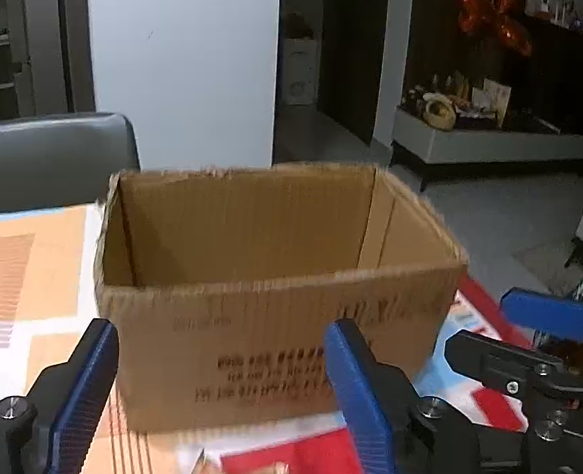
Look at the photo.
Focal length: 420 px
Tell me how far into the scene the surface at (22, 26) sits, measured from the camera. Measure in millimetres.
about 1127 mm
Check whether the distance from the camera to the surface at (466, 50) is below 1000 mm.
no
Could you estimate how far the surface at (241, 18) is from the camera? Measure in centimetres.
about 119.0 cm
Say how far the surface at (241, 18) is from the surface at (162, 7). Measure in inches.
about 10.0 in
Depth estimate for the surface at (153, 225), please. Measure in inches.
about 13.6 in
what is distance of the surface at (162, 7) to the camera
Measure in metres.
about 1.080 m
